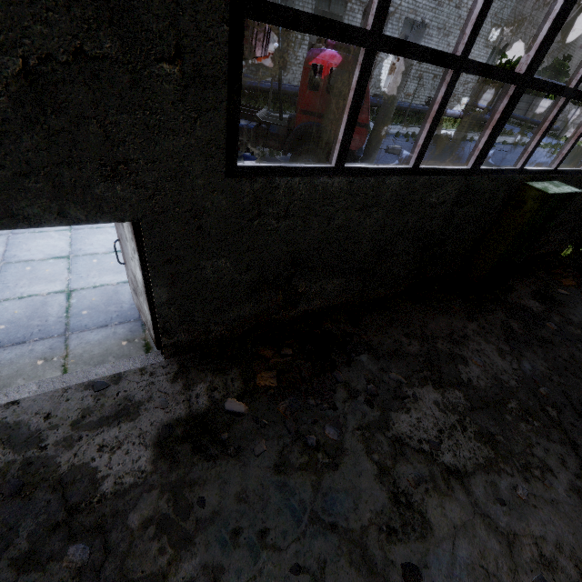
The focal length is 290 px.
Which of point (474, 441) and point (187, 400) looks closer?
point (187, 400)

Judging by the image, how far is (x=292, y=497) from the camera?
3172mm

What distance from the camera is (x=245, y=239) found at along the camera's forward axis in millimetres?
3418

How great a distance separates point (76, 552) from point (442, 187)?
602 centimetres

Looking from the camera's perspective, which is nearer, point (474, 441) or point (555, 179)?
point (474, 441)

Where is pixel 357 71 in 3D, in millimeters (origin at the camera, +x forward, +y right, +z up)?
(2801, 643, 2114)

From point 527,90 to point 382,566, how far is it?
62.1 meters

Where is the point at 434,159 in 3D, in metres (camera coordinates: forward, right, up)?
(17.03, 8.38, 7.69)

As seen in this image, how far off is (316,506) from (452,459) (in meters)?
1.94

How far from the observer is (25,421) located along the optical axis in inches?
129

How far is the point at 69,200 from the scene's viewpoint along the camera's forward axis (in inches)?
93.3

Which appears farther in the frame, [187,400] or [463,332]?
[463,332]

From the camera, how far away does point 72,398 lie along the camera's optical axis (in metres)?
3.54

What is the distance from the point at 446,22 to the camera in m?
27.0

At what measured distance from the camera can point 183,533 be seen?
9.19 feet

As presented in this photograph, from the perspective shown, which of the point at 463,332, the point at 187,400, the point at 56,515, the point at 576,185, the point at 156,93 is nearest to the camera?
the point at 156,93

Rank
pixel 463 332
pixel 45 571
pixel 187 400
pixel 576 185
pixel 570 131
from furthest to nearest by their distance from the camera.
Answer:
pixel 570 131
pixel 576 185
pixel 463 332
pixel 187 400
pixel 45 571

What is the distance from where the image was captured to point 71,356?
4.05 meters

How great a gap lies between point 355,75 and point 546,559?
17.9 ft

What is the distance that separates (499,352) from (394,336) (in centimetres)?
208

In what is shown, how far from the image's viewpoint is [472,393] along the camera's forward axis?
15.3ft

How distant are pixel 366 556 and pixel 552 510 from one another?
2.51 m

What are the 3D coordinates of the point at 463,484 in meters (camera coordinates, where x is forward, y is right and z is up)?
(3.59, 2.13, -2.38)
